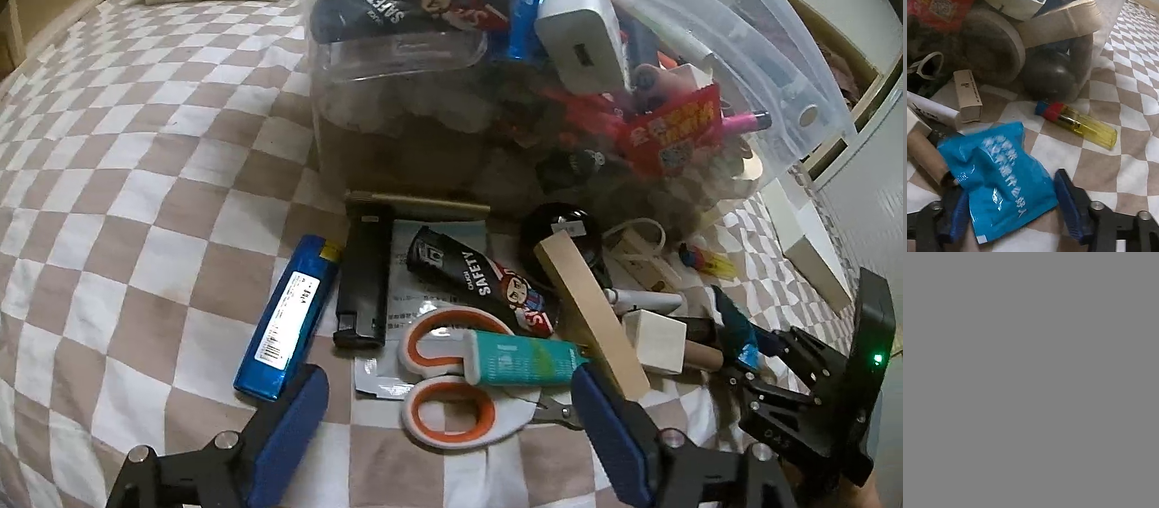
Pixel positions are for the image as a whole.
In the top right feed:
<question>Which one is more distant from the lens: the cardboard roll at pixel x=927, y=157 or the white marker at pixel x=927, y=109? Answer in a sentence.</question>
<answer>The white marker lies farther out.</answer>
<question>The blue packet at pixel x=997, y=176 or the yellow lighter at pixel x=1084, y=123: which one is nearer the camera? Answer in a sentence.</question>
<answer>The blue packet is closer.</answer>
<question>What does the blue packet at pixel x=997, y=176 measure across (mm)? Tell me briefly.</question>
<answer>Somewhere near 51 mm.</answer>
